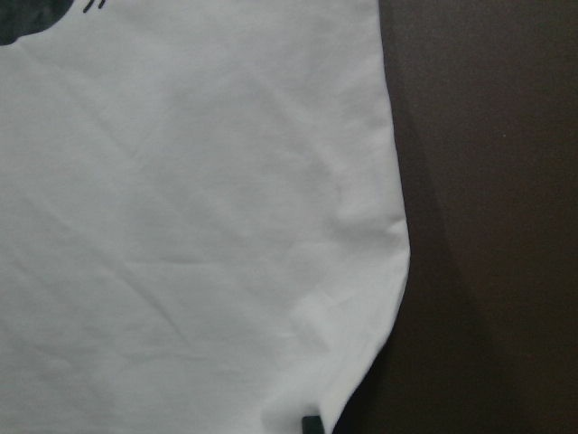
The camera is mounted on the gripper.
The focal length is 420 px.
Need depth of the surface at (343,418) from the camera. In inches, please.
That's 7.9 in.

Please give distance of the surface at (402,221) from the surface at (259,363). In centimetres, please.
approx 10.0 cm

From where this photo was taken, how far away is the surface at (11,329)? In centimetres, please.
The camera is 23.5 cm from the surface at (11,329).

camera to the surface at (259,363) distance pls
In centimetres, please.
21.0 cm.

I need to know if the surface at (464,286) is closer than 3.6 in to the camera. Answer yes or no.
no

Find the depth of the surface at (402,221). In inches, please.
It's about 7.9 in away.

